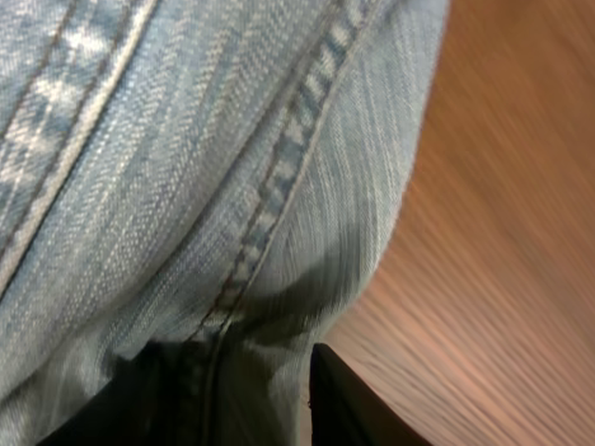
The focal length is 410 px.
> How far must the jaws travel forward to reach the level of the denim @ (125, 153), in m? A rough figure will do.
0.02
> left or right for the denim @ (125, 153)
left
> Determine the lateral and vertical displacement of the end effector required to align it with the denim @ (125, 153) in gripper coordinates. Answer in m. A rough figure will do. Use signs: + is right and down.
-0.03, -0.04
